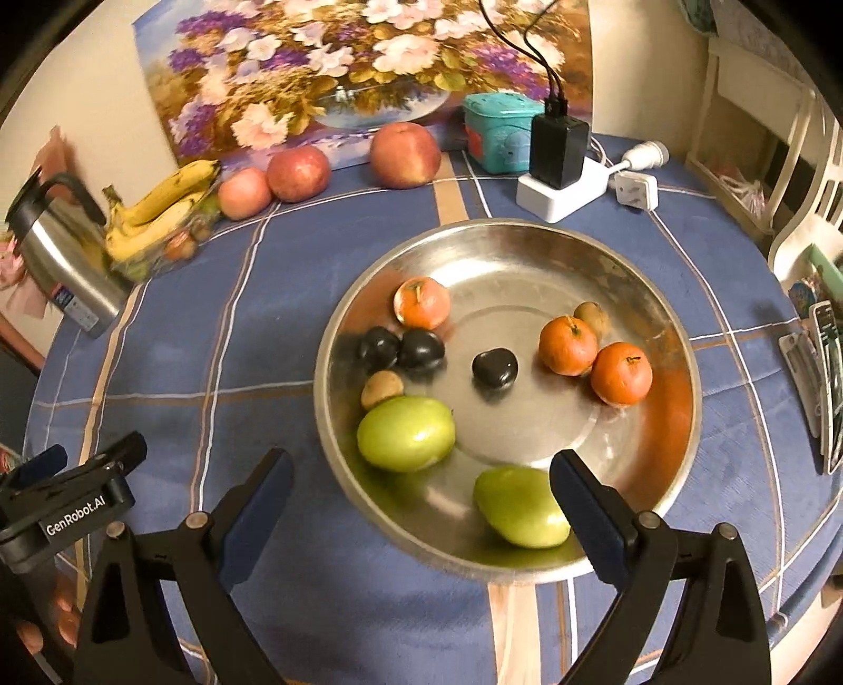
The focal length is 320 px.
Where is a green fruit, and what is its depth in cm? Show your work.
Pixel: (408, 433)
Endpoints: (357, 434), (455, 434)
Apparent span = 455 - 357 = 98 px
Actual span ~ 4.9 cm
Depth = focal length * actual span / apparent span = 320 * 4.9 / 98 = 16.0 cm
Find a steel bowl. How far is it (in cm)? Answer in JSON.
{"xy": [510, 274], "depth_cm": 22.9}
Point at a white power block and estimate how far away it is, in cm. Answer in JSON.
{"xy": [548, 203], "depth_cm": 24.6}
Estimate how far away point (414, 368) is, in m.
0.19
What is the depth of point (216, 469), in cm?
18.6
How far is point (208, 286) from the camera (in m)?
0.28
